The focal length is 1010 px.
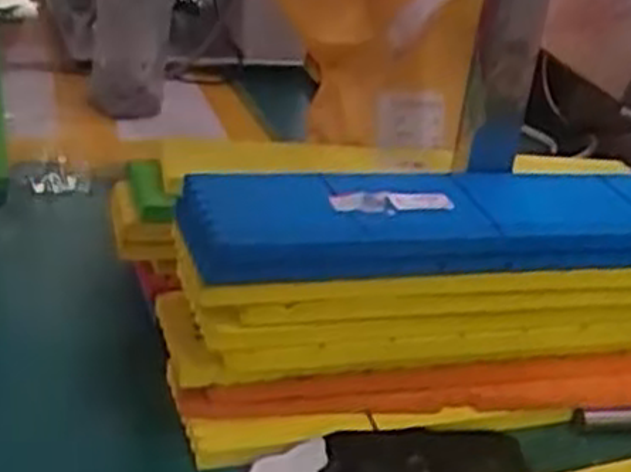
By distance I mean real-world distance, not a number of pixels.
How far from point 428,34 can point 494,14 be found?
0.469 feet

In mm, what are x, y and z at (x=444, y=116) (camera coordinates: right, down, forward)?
(96, -89, 745)

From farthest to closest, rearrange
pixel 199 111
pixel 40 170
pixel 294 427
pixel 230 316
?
pixel 199 111 → pixel 40 170 → pixel 294 427 → pixel 230 316

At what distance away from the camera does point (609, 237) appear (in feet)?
1.856

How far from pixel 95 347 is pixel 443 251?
216mm

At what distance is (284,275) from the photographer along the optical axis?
1.657 feet

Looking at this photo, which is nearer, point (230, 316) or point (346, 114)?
point (230, 316)

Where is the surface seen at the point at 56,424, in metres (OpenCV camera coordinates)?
(-0.136, 0.098, 0.552)

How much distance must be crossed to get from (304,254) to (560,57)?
0.642 metres

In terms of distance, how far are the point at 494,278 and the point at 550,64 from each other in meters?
0.533

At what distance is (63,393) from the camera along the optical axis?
572 mm

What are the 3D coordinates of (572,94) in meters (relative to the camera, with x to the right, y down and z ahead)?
(0.273, -0.150, 1.048)

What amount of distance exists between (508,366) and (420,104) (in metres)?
0.218

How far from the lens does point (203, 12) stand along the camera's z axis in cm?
114.3

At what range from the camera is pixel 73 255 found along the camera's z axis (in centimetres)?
69.5

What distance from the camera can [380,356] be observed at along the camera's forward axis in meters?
0.552

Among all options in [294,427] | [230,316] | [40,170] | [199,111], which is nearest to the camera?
[230,316]

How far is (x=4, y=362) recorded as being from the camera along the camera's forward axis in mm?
594

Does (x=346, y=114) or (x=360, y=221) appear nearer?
(x=360, y=221)

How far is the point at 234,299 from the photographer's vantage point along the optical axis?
504 mm

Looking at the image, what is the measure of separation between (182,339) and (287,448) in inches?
3.23

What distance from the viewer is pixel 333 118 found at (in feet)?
2.557

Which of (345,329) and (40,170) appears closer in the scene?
(345,329)
